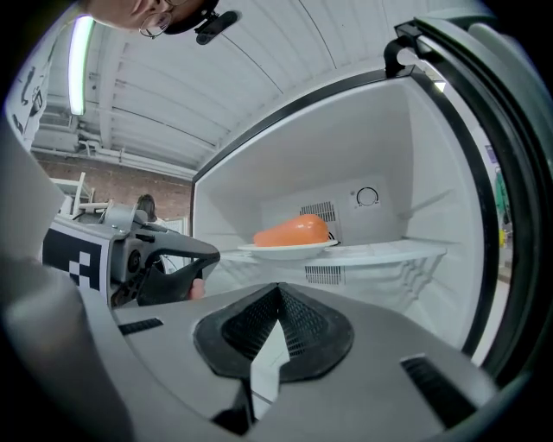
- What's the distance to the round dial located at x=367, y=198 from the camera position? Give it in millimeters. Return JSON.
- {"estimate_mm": 240}
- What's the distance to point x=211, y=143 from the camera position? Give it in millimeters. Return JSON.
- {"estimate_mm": 2012}
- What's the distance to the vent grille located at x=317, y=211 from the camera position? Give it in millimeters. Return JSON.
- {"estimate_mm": 305}
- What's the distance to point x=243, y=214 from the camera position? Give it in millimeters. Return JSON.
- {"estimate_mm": 339}
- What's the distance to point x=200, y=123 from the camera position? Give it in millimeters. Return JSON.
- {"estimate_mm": 1534}
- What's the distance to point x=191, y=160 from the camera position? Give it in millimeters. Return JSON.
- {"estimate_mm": 2353}
